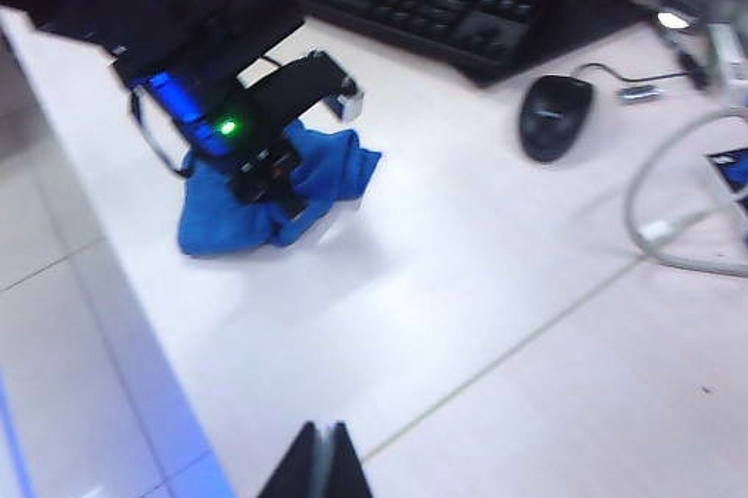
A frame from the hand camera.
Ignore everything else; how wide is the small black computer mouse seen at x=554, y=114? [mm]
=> 60 millimetres.
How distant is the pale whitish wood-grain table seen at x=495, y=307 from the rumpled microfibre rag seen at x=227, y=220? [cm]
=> 22.8 centimetres.
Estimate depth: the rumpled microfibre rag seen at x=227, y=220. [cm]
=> 55.4 centimetres.
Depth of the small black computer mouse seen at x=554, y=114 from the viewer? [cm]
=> 59.9 centimetres.
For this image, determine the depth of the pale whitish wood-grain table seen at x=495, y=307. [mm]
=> 510 millimetres.
